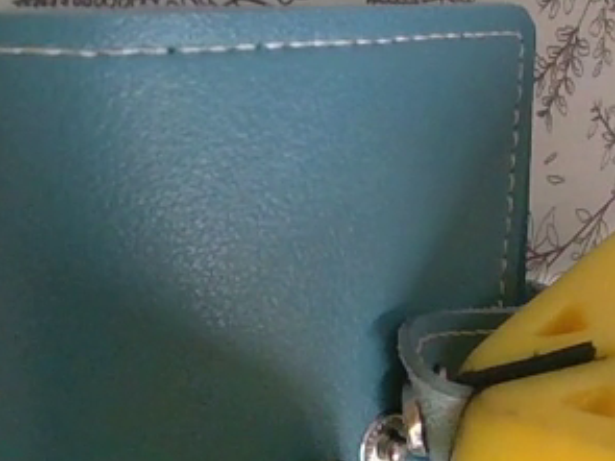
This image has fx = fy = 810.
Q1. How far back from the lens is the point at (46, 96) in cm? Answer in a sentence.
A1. It's about 6.5 cm away.

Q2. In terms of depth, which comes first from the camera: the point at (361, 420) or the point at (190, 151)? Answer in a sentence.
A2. The point at (190, 151) sits closer.

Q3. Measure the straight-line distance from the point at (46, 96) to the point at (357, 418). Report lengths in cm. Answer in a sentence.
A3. It's about 5.2 cm.

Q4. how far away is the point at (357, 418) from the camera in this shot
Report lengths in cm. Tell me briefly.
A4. 9.5 cm.

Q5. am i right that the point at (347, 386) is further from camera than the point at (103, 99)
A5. Yep

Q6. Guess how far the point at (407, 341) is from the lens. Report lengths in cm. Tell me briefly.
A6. Around 9.4 cm.

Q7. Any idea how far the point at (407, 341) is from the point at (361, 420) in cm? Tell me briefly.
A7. About 1.1 cm.

